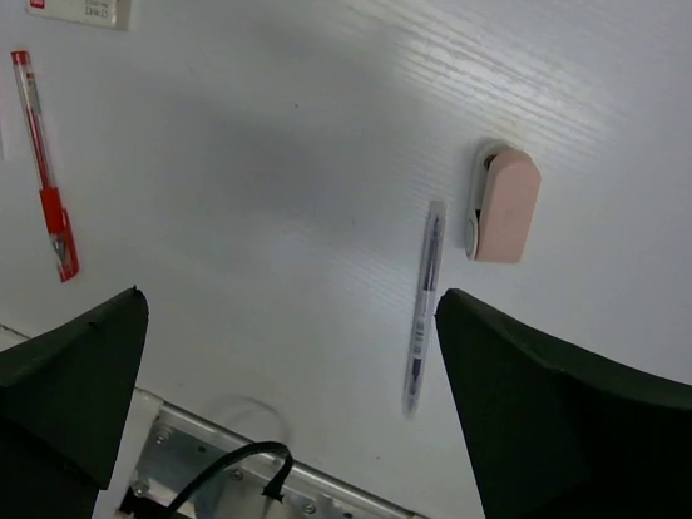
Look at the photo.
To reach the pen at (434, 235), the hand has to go right.
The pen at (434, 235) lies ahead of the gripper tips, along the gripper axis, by 11 cm.
